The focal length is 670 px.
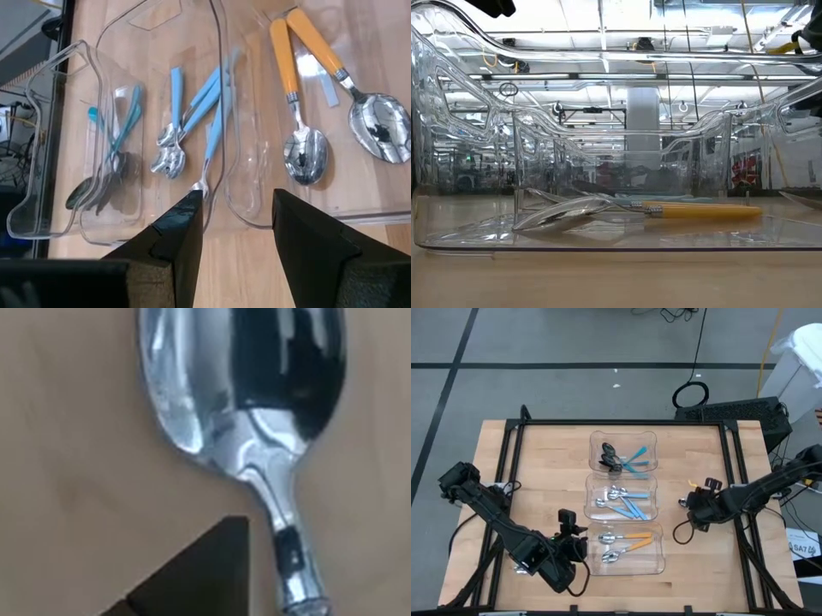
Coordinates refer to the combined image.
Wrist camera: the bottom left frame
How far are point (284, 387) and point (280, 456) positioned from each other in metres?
0.014

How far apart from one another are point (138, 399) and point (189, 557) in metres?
0.048

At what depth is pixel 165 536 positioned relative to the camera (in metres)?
0.134

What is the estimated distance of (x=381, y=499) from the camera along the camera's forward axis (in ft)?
0.466

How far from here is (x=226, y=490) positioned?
0.134 metres

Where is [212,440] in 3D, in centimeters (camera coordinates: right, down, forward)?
(0.2, -0.4, 12.4)

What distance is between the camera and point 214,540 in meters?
0.094

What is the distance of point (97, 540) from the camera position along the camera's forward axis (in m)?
0.131

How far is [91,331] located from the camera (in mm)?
125

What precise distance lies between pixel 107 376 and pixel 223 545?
49mm

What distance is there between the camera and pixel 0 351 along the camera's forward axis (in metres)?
0.123

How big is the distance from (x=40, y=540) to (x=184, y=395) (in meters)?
0.039

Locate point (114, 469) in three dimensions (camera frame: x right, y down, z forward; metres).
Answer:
(-0.017, 0.001, 0.130)

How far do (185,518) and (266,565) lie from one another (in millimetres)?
20

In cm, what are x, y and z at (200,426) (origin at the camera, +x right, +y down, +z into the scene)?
(-0.1, -0.7, 12.3)

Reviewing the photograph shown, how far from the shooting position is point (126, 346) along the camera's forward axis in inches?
4.99

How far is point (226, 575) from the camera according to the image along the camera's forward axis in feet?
0.269

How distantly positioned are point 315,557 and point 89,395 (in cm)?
5.7
